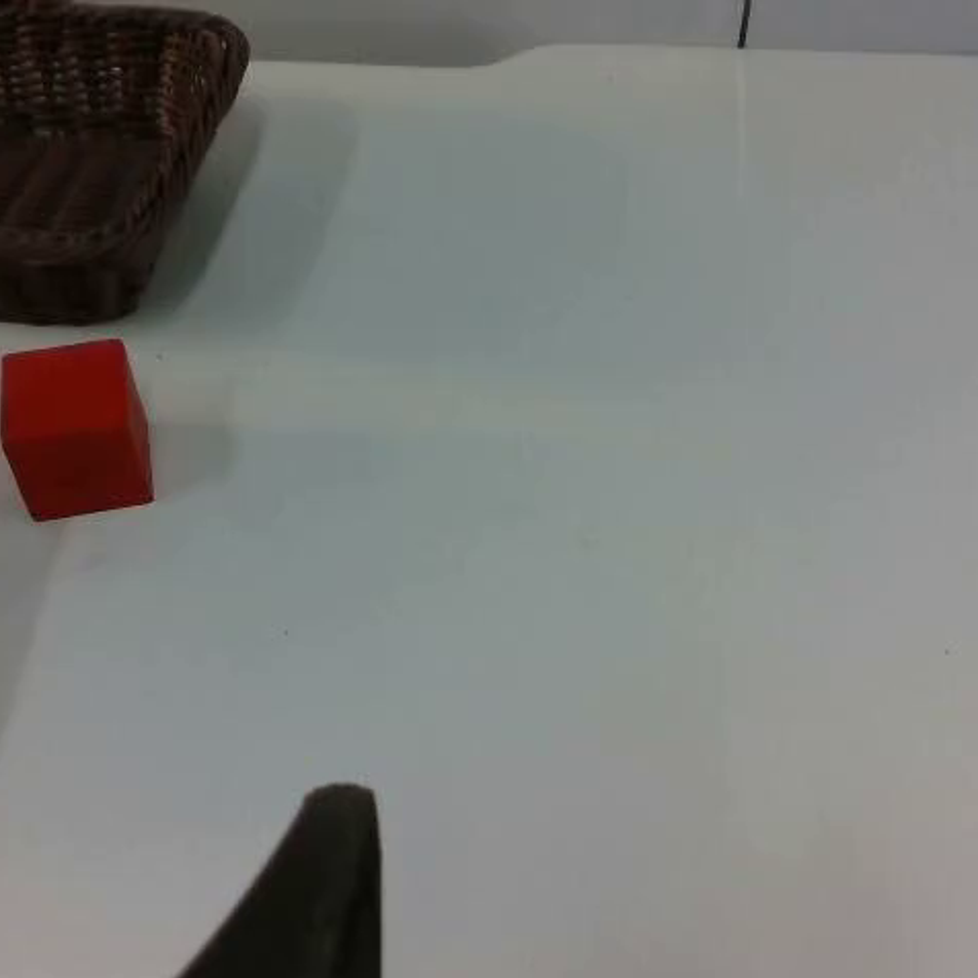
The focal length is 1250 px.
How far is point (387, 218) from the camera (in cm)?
63.1
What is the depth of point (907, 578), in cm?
47.2
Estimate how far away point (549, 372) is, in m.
0.553
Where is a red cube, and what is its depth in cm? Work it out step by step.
Position in the image: (79, 428)
Endpoints: (61, 347), (87, 514)
Size in the image = sqrt((87 - 61)^2 + (514 - 347)^2) = 169 px
Actual size: about 6.6 cm
Depth = focal length * actual size / size in the image = 1250 * 6.6 / 169 = 48.8 cm
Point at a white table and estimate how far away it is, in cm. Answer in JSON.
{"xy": [642, 453], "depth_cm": 51.9}
